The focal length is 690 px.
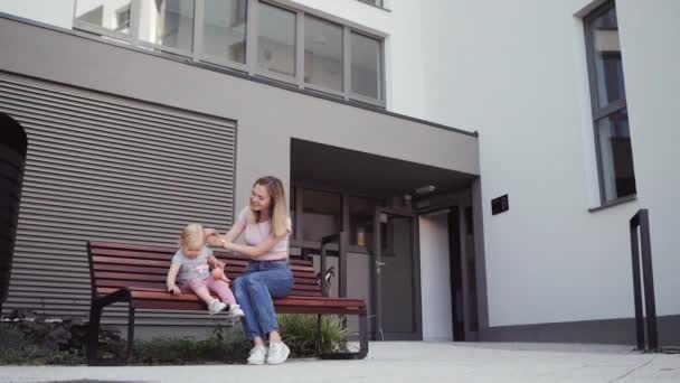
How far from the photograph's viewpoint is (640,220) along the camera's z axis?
5477 mm

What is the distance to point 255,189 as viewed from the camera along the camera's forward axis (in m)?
4.76

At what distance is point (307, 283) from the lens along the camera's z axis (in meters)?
5.83

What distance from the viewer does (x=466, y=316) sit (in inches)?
420

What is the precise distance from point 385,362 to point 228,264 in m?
1.58

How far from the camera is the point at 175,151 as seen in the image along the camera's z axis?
768cm

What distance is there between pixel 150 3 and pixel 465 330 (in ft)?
21.8

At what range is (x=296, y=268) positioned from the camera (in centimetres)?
581

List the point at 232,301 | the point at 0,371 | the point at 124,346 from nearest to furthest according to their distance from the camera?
the point at 0,371
the point at 232,301
the point at 124,346

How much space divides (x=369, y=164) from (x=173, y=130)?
122 inches

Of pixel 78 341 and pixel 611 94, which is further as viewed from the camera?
pixel 611 94

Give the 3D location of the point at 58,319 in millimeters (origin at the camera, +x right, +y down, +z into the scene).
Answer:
(-2605, 1186, 6371)

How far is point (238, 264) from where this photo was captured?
562cm

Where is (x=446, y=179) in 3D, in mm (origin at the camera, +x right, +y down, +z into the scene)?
(1645, -181, 10594)

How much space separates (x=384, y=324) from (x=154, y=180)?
5047mm

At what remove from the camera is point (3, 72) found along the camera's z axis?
6723mm

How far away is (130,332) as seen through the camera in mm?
4398

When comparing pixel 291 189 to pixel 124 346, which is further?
pixel 291 189

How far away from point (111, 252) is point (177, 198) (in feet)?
8.77

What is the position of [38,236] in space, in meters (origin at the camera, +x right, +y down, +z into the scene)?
(-2.92, 0.44, 6.66)

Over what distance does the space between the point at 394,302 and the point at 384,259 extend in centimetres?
74

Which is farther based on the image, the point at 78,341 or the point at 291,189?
the point at 291,189

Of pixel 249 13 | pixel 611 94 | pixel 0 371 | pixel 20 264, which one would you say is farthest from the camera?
pixel 249 13
